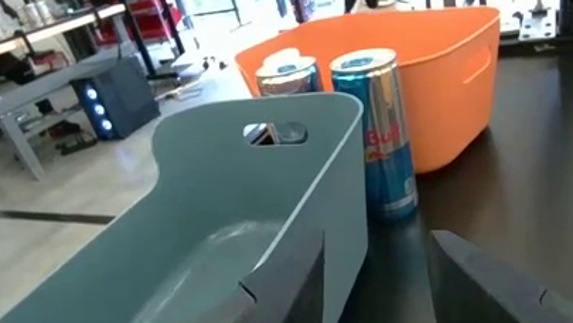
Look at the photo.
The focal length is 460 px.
Depth estimate for point 505,72, please.
Answer:
25.4 inches
Give me the depth of point 563,315.
Answer:
2.4 inches
In terms of depth, which comes first from the camera: point 34,227 or point 321,48?
Answer:
point 321,48
how far point 563,315 from point 195,299
Answer:
13.9 inches
Work out how far point 242,247 is from the camera's viewpoint.
Answer:
16.9 inches
Of point 195,299 and point 88,101, which one is farther from the camera?
Answer:
point 88,101
